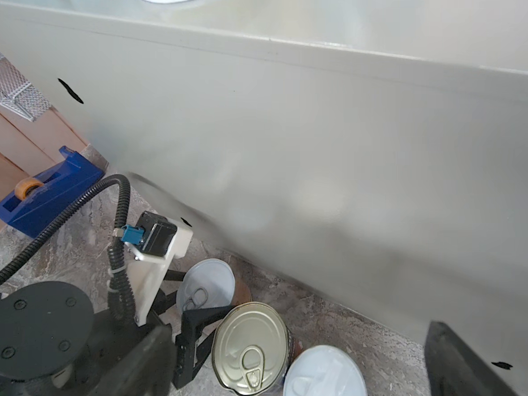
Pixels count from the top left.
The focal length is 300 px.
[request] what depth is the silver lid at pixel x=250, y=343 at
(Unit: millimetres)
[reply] 281 mm
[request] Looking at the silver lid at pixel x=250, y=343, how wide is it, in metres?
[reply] 0.07 m
